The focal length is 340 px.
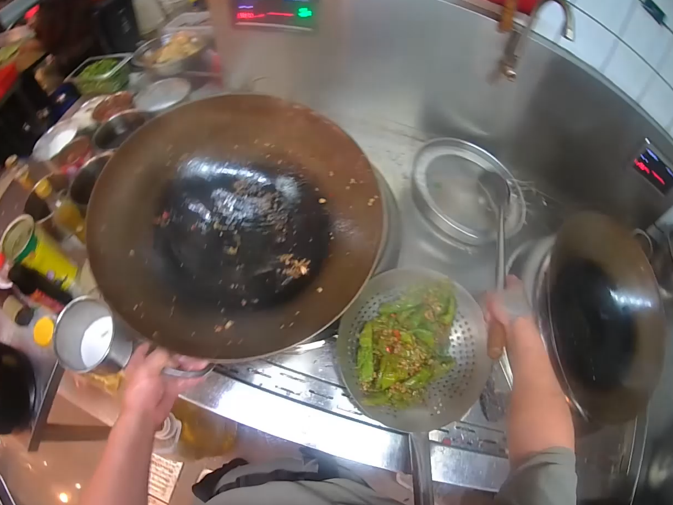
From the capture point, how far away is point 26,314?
557 millimetres

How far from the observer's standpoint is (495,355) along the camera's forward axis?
0.456 meters

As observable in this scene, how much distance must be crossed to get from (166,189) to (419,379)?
0.610 meters

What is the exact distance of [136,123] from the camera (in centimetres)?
75.1

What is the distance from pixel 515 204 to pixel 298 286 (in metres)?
0.597

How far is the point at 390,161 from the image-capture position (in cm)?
90.7

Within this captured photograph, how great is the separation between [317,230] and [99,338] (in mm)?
488

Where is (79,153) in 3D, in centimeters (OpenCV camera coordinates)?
(-64.0, -28.4, 66.7)

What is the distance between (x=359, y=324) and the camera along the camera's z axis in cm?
64.1

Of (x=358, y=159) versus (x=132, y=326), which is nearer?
(x=132, y=326)

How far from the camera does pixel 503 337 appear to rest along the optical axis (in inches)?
18.84

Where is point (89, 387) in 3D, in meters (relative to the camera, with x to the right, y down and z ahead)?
(-1.004, 0.540, 1.046)

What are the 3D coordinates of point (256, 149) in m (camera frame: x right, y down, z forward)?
(-0.157, -0.217, 0.668)

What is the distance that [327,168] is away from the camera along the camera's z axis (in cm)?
64.8

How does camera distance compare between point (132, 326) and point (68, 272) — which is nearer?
point (132, 326)

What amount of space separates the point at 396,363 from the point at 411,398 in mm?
77

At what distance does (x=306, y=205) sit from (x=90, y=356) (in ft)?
1.757

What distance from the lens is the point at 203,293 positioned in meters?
0.567

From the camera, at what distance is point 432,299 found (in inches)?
25.64

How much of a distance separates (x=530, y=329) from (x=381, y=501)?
1.047 ft
